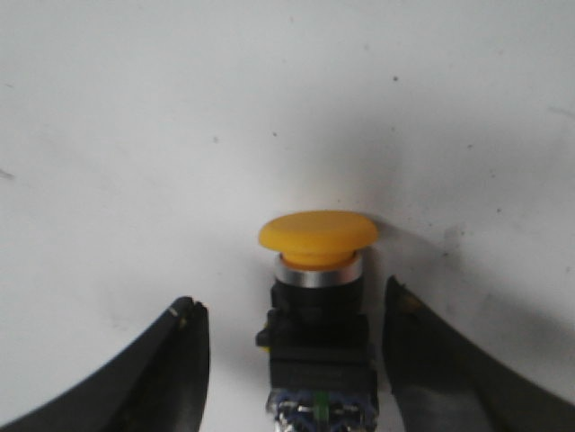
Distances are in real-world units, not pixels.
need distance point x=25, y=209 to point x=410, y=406 Straight line: 0.157 meters.
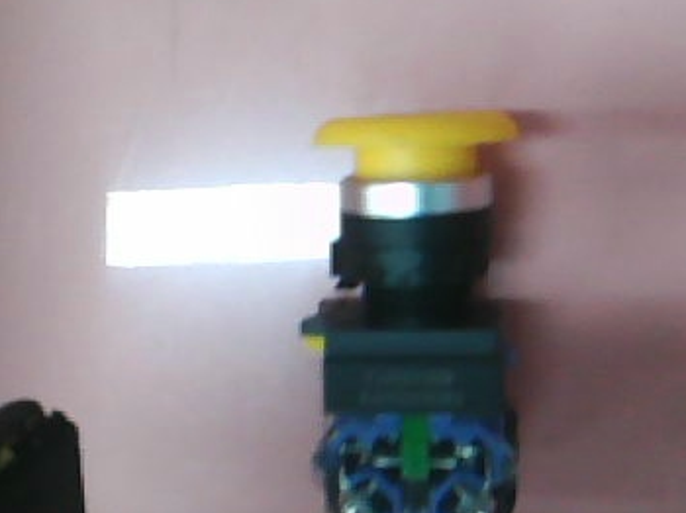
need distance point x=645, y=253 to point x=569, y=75 Straight line: 0.041 meters.
